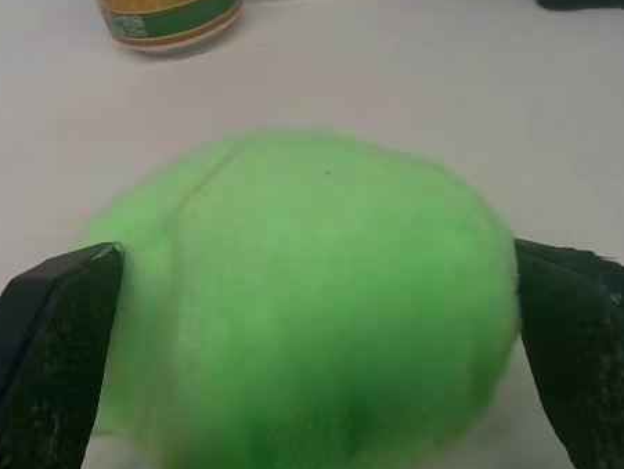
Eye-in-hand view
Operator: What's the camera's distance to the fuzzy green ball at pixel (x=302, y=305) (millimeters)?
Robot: Estimated at 83 mm.
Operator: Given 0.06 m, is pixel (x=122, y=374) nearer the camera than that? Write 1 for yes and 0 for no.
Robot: 0
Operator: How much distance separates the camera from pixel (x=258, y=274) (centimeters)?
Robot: The depth is 9 cm.
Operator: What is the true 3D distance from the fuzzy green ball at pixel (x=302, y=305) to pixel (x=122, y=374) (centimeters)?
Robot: Roughly 4 cm in a straight line.
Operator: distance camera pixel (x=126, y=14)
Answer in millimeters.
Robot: I'd estimate 232 mm.
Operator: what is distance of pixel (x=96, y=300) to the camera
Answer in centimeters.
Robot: 9 cm.
